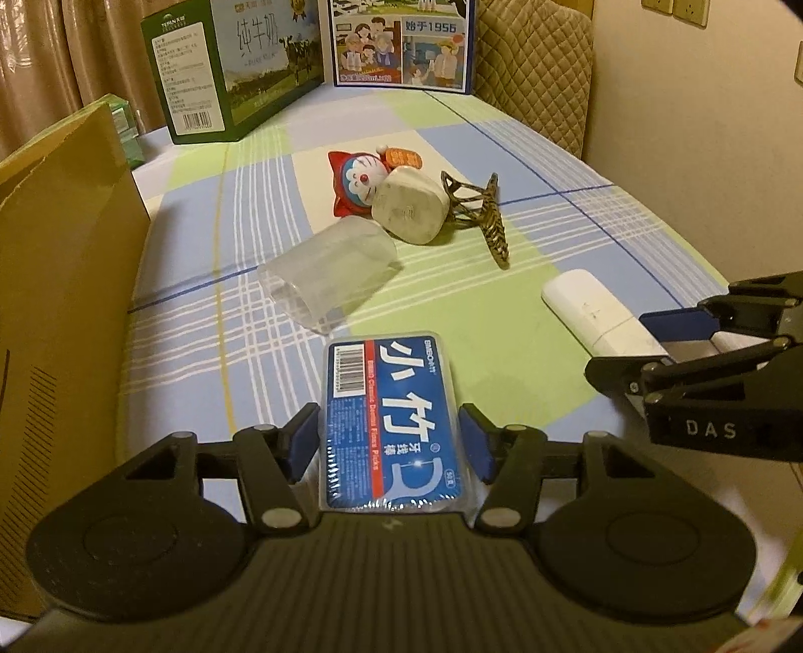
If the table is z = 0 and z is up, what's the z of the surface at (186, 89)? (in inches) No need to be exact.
3
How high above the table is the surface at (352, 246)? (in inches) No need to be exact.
1
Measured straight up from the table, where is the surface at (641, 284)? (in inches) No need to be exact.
0
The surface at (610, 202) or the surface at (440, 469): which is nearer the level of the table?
surface at (610, 202)
